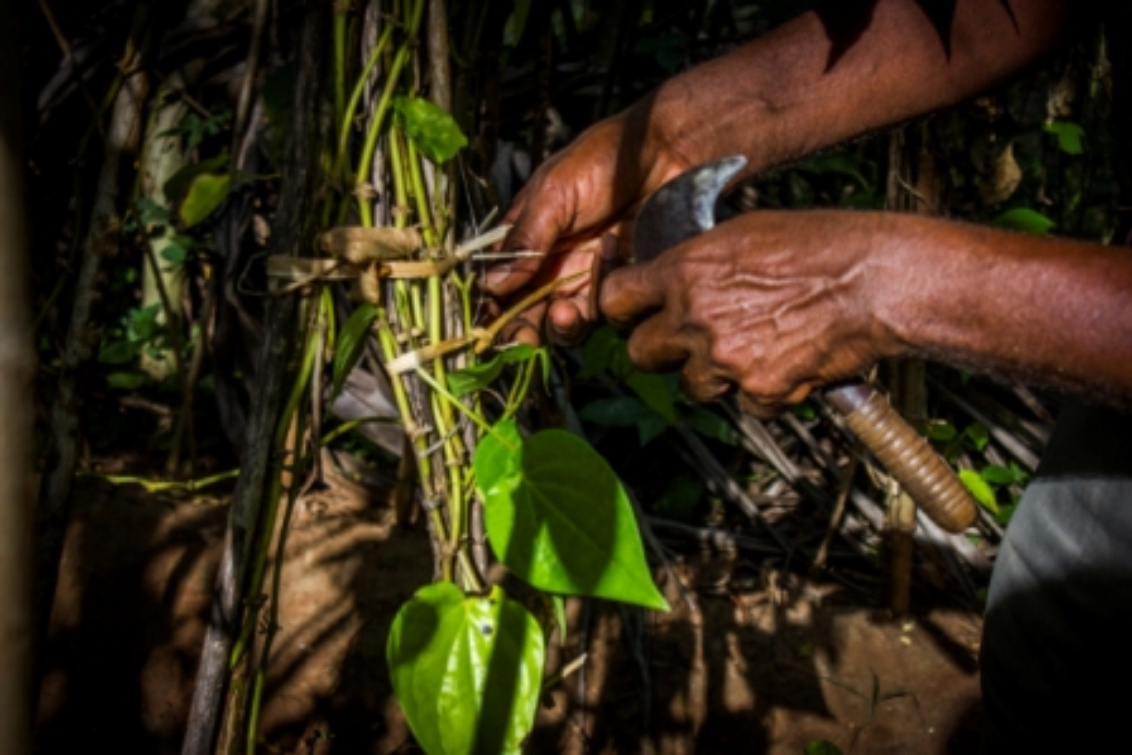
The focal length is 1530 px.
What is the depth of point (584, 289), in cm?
84.1
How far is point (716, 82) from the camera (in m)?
0.870
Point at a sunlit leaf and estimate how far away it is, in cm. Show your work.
Location: (562, 518)
Edge pixels: (486, 438), (663, 609)
Apparent size = sqrt((663 - 486)**2 + (609 - 438)**2) = 246 px
Real size ~ 10.9 cm
Distance = focal length * real size / apparent size = 1530 * 10.9 / 246 = 67.8 cm
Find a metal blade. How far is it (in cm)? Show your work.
Location: (683, 208)
Edge pixels: (632, 251), (741, 155)
Apparent size = sqrt((741 - 632)**2 + (251 - 155)**2) = 145 px
Real size ~ 7.3 cm
Distance = focal length * real size / apparent size = 1530 * 7.3 / 145 = 77.0 cm
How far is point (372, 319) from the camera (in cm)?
71.2
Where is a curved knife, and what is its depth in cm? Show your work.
Location: (845, 397)
Edge pixels: (663, 190), (971, 523)
Apparent size = sqrt((971 - 663)**2 + (523 - 190)**2) = 454 px
Real size ~ 22.6 cm
Distance = focal length * real size / apparent size = 1530 * 22.6 / 454 = 76.2 cm
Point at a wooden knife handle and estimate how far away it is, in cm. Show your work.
Location: (905, 455)
Edge pixels: (842, 385), (969, 526)
Apparent size = sqrt((969 - 842)**2 + (526 - 385)**2) = 190 px
Real size ~ 9.4 cm
Distance = focal length * real size / apparent size = 1530 * 9.4 / 190 = 75.7 cm
